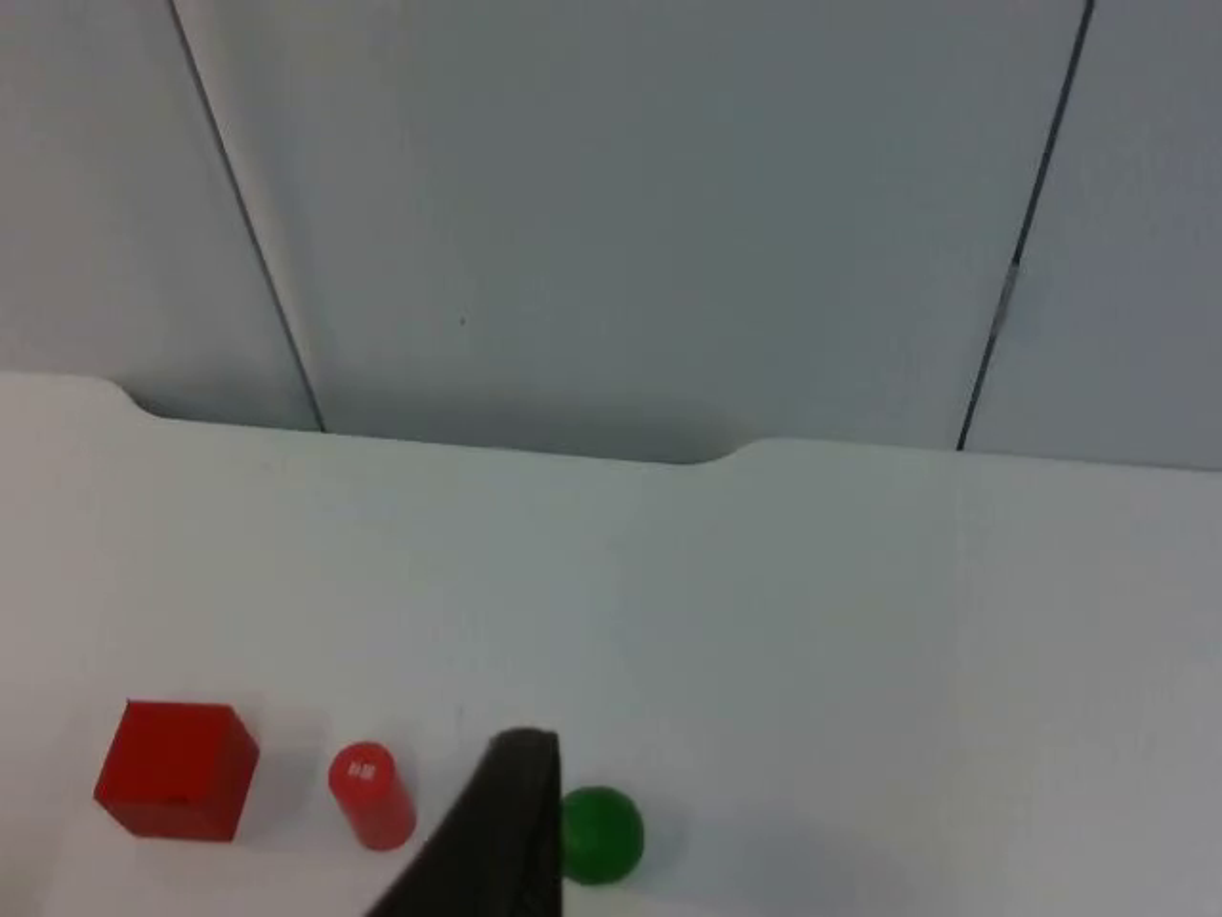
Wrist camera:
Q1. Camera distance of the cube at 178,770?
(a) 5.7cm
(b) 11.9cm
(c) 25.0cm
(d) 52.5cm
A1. (d) 52.5cm

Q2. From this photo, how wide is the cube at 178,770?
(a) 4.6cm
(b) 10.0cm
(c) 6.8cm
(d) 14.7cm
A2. (c) 6.8cm

